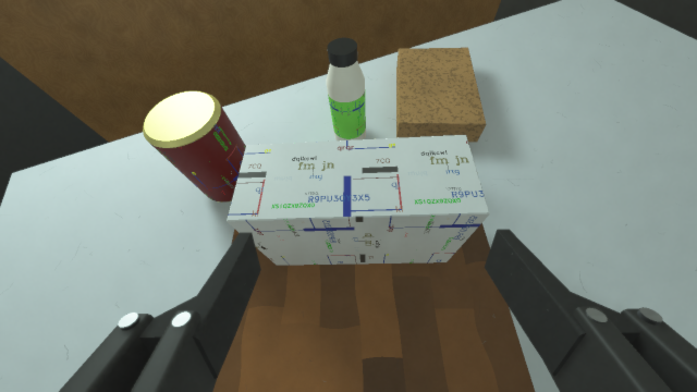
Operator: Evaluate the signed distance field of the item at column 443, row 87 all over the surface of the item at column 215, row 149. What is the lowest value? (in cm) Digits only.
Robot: 18.8
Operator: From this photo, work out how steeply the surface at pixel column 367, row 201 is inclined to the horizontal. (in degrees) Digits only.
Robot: 0
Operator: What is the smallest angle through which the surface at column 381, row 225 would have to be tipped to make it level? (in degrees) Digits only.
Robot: 90
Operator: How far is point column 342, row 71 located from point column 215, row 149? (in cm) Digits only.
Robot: 15.0
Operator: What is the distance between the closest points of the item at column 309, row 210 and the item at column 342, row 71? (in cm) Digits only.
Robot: 9.2
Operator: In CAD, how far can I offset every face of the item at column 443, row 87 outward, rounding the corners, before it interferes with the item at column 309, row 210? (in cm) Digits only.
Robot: 9.5
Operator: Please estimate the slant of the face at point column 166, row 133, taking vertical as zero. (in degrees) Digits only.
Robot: 90
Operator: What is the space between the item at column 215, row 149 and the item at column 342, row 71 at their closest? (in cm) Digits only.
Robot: 11.1
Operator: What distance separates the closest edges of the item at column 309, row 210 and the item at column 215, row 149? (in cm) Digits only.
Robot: 5.2
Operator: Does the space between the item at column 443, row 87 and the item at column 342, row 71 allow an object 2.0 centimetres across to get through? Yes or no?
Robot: yes
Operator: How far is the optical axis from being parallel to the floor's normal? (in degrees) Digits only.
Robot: 30
